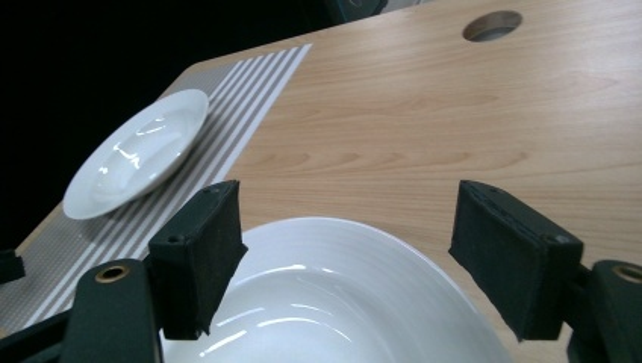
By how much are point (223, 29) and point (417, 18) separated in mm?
1243

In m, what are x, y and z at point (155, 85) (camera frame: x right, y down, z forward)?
(-0.632, -0.367, 1.254)

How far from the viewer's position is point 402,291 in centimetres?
13.3

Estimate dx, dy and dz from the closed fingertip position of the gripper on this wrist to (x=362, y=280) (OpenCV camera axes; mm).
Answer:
(10, 37, 33)

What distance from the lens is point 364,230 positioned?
0.155 m

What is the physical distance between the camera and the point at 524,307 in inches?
2.72

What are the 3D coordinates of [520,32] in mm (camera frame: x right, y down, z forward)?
(172, -128, 281)

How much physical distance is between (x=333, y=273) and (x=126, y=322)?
112 mm

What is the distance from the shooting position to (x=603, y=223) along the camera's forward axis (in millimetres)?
162

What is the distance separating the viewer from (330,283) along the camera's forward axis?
6.21 inches

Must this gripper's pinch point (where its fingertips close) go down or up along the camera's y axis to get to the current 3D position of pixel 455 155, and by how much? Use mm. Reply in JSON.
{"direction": "up", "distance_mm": 25}

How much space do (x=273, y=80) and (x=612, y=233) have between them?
0.377 m

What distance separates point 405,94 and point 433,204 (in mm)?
126

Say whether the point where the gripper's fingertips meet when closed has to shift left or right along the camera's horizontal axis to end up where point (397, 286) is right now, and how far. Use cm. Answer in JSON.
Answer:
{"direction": "right", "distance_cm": 2.3}

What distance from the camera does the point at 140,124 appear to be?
461mm

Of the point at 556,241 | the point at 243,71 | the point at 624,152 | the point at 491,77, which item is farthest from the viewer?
the point at 243,71

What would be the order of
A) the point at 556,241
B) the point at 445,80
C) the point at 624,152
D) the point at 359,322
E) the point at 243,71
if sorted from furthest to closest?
the point at 243,71 → the point at 445,80 → the point at 624,152 → the point at 359,322 → the point at 556,241

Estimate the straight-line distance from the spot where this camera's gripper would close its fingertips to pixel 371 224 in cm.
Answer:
11.4

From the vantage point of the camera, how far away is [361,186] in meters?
0.247

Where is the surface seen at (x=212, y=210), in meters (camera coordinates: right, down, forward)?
(-0.026, 0.007, 0.079)

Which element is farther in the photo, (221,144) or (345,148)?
(221,144)

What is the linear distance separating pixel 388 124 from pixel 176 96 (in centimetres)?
31.7

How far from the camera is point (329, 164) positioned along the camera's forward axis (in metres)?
0.279

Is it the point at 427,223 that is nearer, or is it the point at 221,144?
the point at 427,223

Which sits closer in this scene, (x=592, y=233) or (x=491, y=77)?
(x=592, y=233)

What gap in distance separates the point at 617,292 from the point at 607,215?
14.1 centimetres

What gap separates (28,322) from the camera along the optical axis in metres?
0.323
